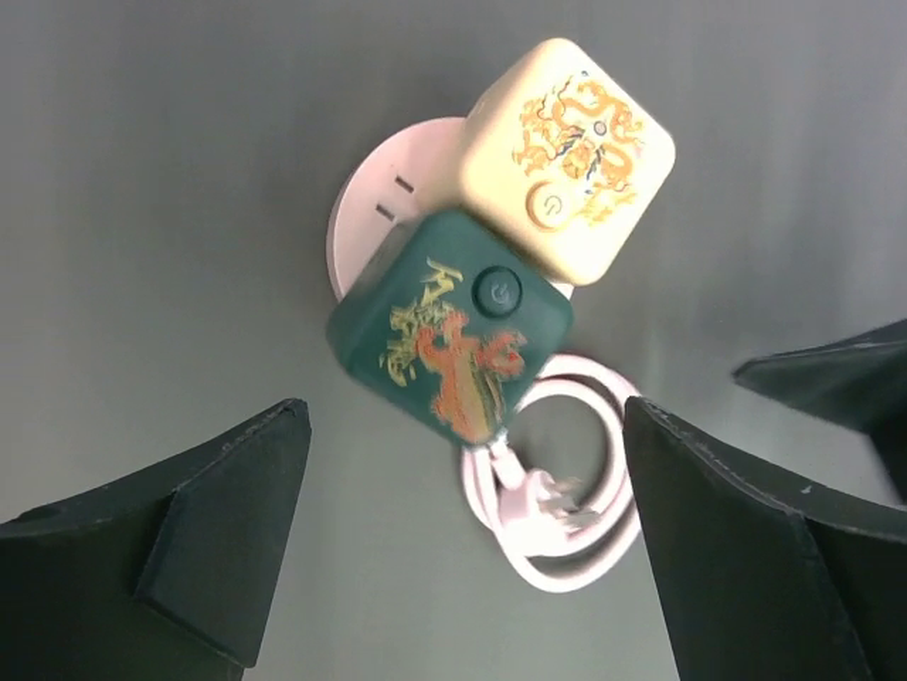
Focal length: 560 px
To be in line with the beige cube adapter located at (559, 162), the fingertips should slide 2.7 centimeters to the right.
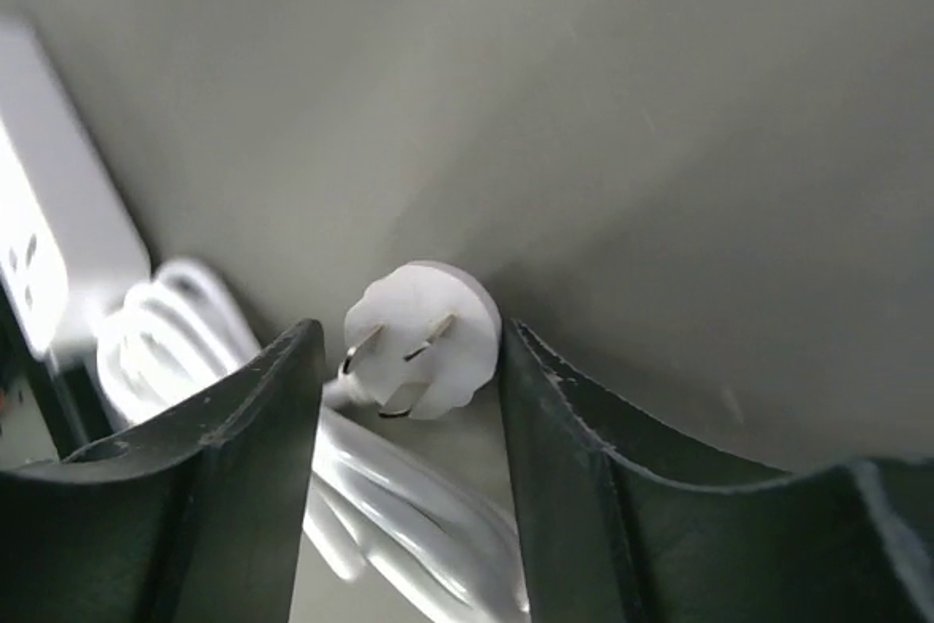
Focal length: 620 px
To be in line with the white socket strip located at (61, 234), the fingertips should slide 13.0 centimeters to the left.
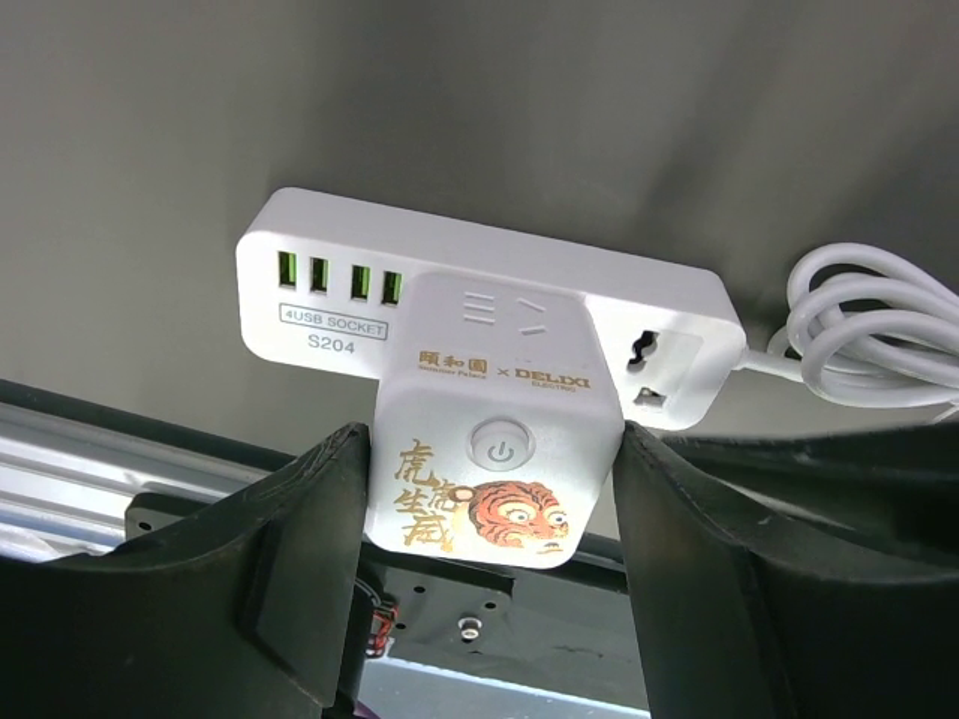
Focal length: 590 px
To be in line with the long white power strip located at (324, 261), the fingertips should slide 5.0 centimeters to the left.
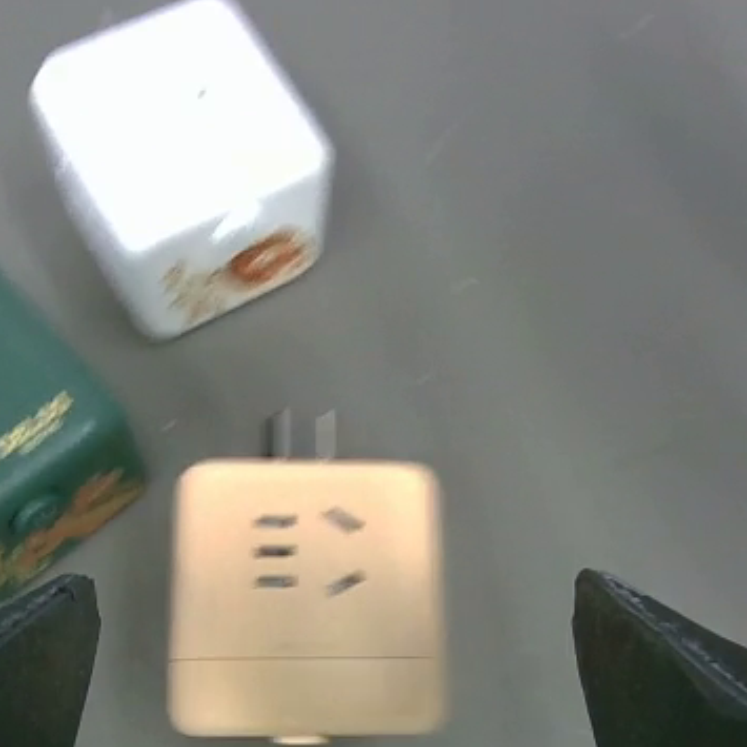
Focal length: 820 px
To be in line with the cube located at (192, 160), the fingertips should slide 3.4 centimeters to the left.
